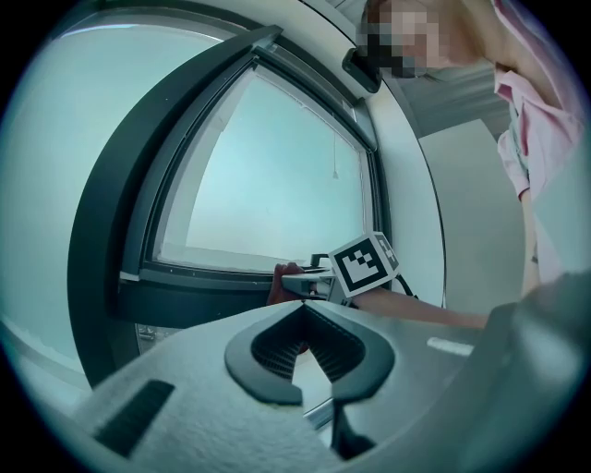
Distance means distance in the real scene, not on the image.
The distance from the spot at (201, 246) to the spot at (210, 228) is 42 millimetres.
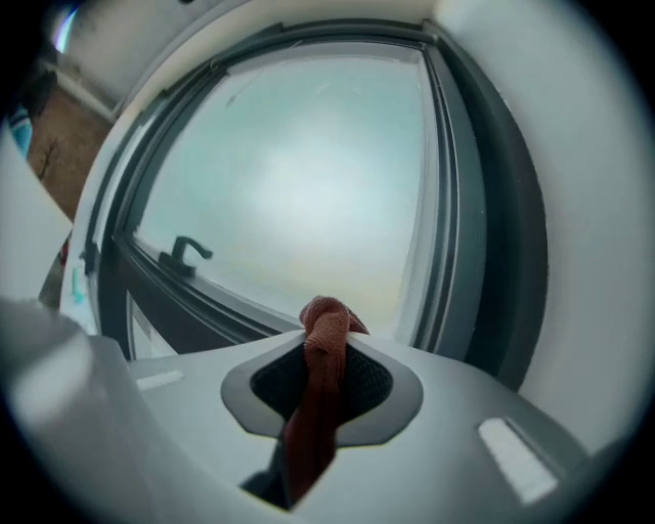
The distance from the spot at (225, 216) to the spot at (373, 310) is 283 millimetres.
